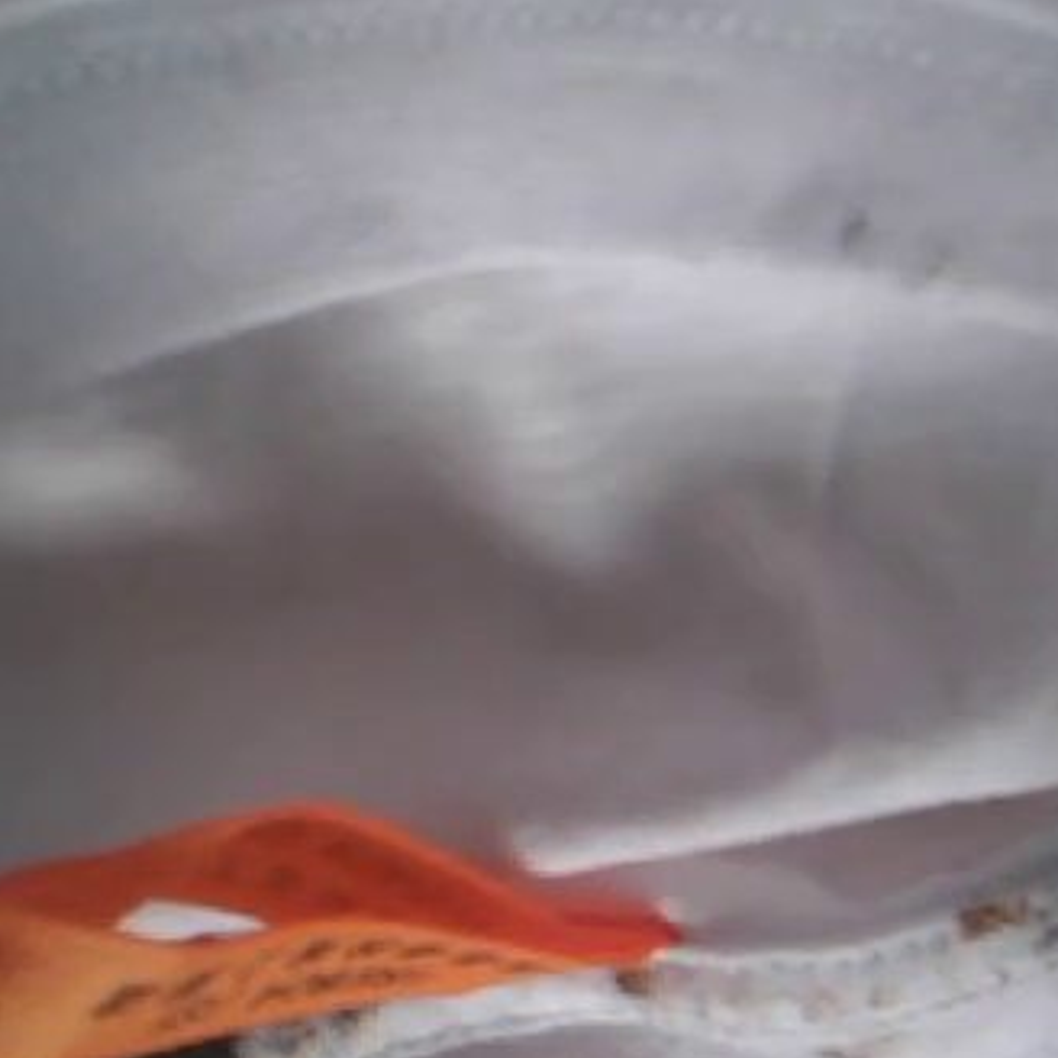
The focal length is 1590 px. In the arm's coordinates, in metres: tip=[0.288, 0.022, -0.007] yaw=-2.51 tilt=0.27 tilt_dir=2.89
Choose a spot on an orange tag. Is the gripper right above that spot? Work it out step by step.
Orange tag: at (17, 975)
Where the gripper would land: (655, 969)
Error right in the picture ≈ -0.040 m
Error up in the picture ≈ 0.020 m
Picture right, in the arm's axes = (cos(yaw), sin(yaw)) = (cos(-2.51), sin(-2.51)) = (-0.807, -0.590)
Picture up, in the arm's axes = (-sin(yaw), cos(yaw)) = (0.590, -0.807)
Move = error right · picture right + error up · picture up = -0.040 · (-0.807, -0.590) + 0.020 · (0.590, -0.807) = (0.044, 0.007) m
Target = tip + move = (0.288, 0.022) + (0.044, 0.007) = (0.332, 0.029) m
Length of the move = √(0.044² + 0.007²) = 0.045 m
Lined up (within 0.02 m)? 0.045 ≥ 0.02, so no
